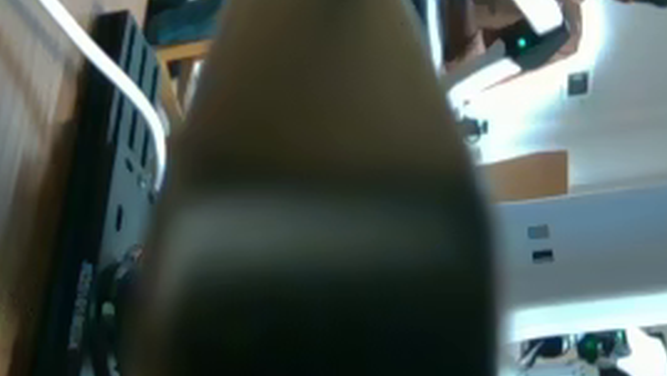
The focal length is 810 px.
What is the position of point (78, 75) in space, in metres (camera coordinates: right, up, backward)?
(-0.149, 0.065, -0.458)

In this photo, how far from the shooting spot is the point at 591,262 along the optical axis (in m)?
0.33

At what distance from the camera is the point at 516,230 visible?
0.34m

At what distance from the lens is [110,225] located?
411 millimetres

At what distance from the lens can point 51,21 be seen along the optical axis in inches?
17.01

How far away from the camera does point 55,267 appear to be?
40.1 centimetres

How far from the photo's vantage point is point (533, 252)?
33.6 cm

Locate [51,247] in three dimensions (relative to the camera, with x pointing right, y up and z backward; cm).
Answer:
(-14.4, -3.0, -40.7)

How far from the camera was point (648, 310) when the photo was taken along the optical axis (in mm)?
330

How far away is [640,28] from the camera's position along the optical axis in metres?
4.06

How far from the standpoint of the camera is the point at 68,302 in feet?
1.25
